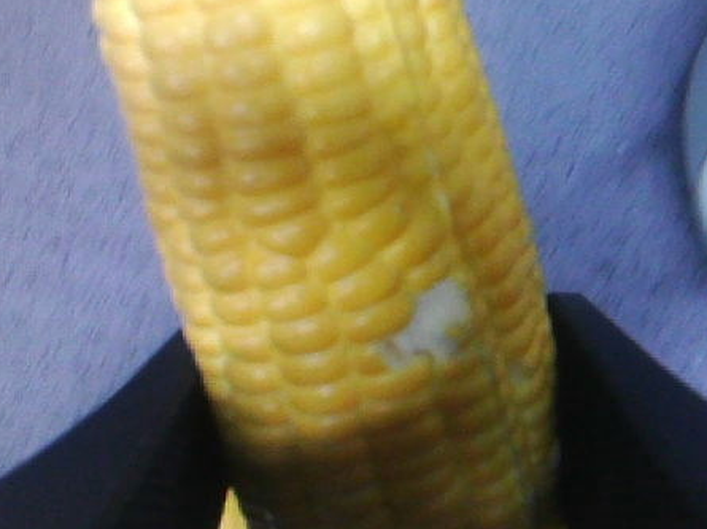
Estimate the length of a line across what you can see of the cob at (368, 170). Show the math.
Real size ≈ 4.2 cm
Endpoints: (156, 232), (503, 132)
Size in the image = √((503 - 156)² + (232 - 132)²) = 361 px
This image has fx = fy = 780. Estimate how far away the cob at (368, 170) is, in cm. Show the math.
Distance from the camera = focal length × real size / size in the image = 780 × 4.2 / 361 = 9.1 cm
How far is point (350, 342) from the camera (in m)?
0.087
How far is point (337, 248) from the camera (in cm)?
8.4
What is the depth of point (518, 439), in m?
0.096
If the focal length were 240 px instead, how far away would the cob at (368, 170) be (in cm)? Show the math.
Distance from the camera = focal length × real size / size in the image = 240 × 4.2 / 361 = 2.8 cm
